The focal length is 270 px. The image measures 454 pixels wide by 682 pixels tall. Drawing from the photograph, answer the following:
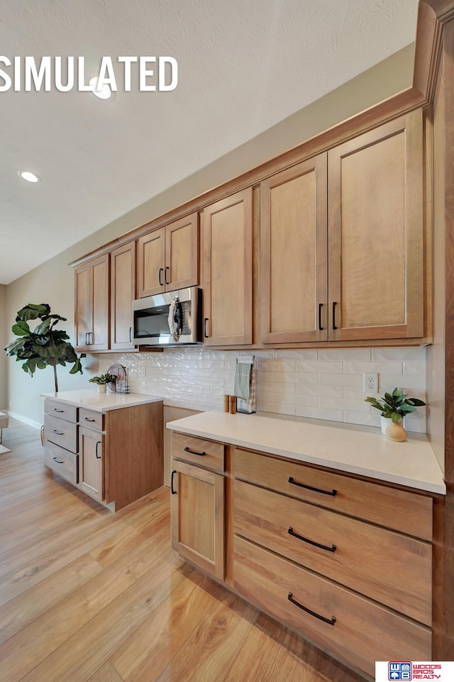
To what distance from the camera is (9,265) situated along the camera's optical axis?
493 cm

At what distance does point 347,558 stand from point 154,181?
3102 millimetres

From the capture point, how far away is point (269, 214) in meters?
1.63

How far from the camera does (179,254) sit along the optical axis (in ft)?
6.97

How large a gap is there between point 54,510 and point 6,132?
3.05 m

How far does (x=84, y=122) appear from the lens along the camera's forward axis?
1903 millimetres

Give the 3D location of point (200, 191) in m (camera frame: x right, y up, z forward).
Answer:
(-0.24, 1.36, 2.44)

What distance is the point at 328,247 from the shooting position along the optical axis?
1397mm

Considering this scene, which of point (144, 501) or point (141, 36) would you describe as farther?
point (144, 501)

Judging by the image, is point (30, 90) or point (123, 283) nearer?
point (30, 90)

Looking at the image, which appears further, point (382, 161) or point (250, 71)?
point (250, 71)

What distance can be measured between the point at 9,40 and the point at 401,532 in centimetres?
291

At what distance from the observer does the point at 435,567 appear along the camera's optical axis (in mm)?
914

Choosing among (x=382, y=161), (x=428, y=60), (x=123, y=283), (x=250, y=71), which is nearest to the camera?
(x=428, y=60)

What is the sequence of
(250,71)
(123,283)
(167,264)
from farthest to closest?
(123,283) → (167,264) → (250,71)

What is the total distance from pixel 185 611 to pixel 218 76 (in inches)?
119

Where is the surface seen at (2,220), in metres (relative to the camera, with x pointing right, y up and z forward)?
(-2.81, 1.52, 3.36)

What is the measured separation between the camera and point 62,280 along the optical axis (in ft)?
14.0

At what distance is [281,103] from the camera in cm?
180

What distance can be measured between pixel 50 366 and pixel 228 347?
4182 mm

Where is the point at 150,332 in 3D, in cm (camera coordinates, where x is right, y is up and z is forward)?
(-65, 7, 227)

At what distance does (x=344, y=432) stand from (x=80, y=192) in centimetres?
325

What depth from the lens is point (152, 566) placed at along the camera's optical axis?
1704mm
